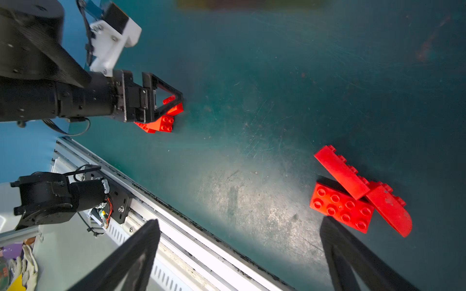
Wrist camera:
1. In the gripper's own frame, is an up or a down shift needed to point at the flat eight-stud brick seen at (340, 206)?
The gripper should go down.
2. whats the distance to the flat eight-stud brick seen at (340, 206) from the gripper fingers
0.177m, roughly.
